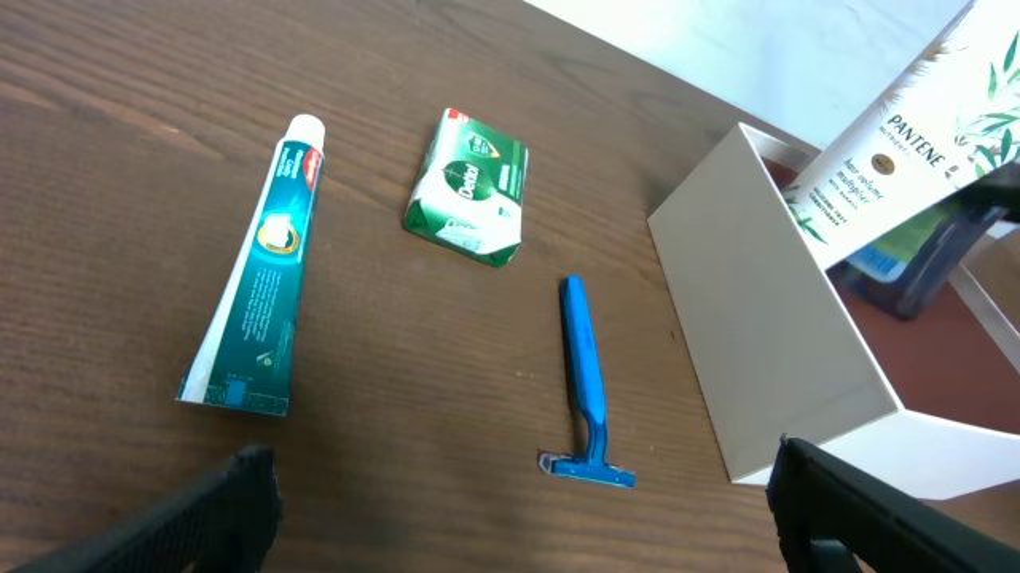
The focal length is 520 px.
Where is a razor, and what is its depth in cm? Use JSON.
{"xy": [585, 468], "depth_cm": 21.7}
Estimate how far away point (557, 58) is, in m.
0.475
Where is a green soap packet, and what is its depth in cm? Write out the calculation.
Location: (466, 206)
Endpoints: (423, 167), (522, 207)
Apparent size = √((522 − 423)² + (207 − 167)²) = 107 px
Physical size ≈ 5.5 cm
Depth = focal length × physical size / apparent size = 520 × 5.5 / 107 = 26.7 cm
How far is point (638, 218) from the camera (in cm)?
37.6
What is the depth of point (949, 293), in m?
0.356
